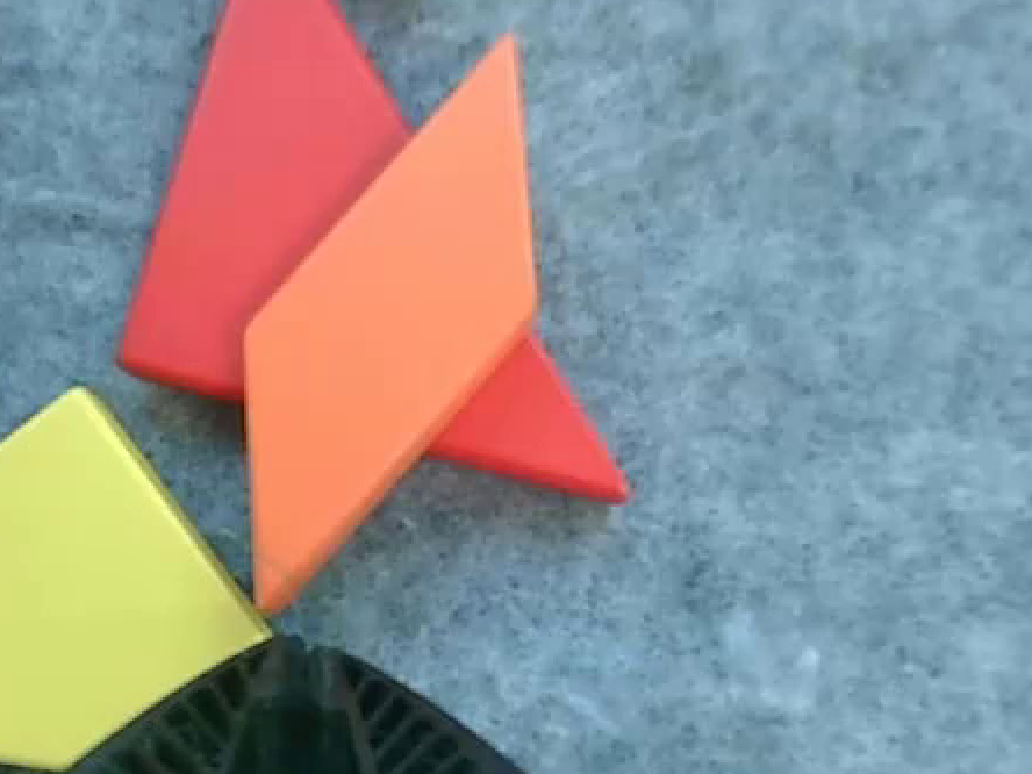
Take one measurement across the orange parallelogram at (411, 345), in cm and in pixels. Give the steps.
True size ≈ 2.7 cm
Edge pixels: (309, 255), (470, 398)
Size in the image = sqrt((470 - 309)^2 + (398 - 255)^2) = 215 px
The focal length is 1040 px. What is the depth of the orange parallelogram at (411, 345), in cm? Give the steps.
Depth = focal length * true size / size in the image = 1040 * 2.7 / 215 = 13.1 cm
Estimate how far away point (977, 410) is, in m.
0.135
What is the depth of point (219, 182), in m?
0.140
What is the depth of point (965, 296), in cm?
13.8
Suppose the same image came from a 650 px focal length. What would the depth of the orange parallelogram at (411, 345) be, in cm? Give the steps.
Depth = focal length * true size / size in the image = 650 * 2.7 / 215 = 8.2 cm
